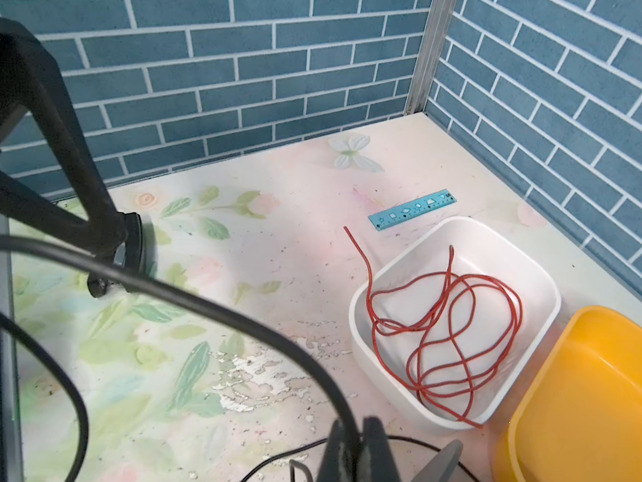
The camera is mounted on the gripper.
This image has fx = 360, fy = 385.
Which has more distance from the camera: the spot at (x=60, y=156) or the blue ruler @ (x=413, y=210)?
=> the blue ruler @ (x=413, y=210)
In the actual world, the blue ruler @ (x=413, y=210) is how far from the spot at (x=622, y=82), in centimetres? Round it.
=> 33 centimetres
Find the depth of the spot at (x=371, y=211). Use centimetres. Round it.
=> 55 centimetres
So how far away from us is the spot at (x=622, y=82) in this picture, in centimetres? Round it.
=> 46 centimetres
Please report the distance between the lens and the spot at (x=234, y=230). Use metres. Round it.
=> 0.51 metres
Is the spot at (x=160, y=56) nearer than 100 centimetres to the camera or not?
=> yes
